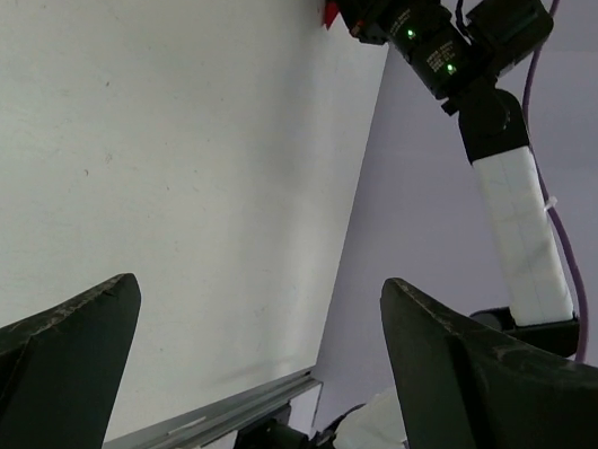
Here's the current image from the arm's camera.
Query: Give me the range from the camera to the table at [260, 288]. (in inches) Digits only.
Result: 21.3
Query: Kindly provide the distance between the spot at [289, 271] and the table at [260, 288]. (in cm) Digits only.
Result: 9.1
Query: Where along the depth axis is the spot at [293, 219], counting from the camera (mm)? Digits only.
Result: 606
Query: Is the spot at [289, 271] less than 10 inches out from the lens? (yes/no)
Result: no
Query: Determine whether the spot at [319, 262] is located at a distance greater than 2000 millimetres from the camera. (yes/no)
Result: no
